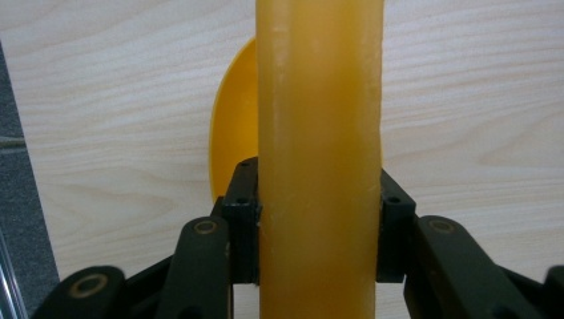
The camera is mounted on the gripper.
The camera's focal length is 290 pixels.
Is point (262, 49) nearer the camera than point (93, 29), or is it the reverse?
point (262, 49)
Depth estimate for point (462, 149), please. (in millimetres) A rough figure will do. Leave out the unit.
182
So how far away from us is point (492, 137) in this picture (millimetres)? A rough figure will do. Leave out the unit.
181
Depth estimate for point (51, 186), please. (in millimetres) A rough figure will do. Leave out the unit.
175
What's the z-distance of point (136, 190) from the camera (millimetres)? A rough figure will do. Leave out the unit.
178
